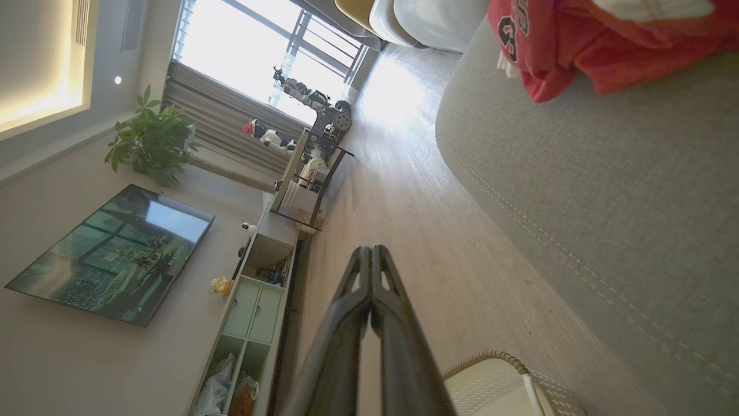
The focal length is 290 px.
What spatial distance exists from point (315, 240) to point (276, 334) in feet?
2.970

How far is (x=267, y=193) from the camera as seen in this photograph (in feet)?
10.521

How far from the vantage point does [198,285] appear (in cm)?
211.3

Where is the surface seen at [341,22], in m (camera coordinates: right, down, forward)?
(-0.275, -1.937, 2.999)

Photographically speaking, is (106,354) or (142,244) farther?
(142,244)

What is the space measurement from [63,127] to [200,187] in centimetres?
130.5

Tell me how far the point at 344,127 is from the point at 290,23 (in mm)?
1395

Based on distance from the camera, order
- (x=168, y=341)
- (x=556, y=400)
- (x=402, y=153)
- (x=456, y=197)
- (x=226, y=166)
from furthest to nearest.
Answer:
(x=226, y=166), (x=168, y=341), (x=402, y=153), (x=456, y=197), (x=556, y=400)

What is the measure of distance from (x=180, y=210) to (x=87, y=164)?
3.207 feet

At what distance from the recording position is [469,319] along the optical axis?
2.141 ft

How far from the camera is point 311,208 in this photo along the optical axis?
8.072 feet

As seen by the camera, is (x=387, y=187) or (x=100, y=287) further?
(x=100, y=287)

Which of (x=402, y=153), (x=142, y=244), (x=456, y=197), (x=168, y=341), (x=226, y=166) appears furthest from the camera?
(x=226, y=166)

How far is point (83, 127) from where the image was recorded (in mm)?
2809

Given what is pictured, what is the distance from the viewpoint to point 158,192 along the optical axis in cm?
264.8

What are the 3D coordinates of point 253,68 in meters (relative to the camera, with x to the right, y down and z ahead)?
(-1.361, -1.652, 3.408)

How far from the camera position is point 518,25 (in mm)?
230

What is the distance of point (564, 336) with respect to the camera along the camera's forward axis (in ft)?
1.505

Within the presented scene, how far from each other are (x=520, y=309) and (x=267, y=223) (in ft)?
7.060

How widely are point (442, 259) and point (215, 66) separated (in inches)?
145.93

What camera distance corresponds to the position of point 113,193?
2.427m

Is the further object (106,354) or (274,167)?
(274,167)

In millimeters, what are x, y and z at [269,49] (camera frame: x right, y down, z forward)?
(-1155, -1842, 3348)
